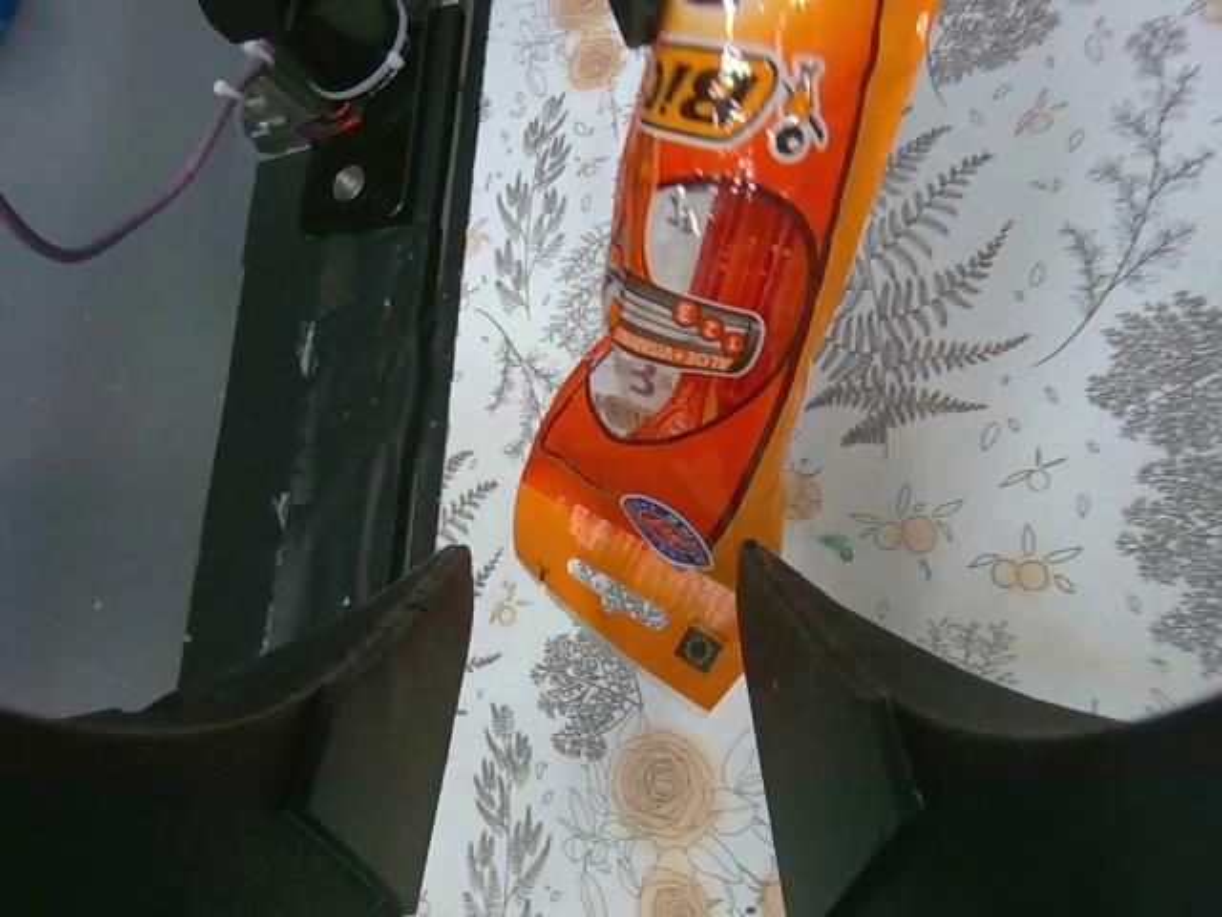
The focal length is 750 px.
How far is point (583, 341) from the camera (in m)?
0.322
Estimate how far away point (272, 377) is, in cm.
39.0
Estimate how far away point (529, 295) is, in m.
0.338
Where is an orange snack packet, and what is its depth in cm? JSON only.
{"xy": [770, 106], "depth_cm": 11.8}
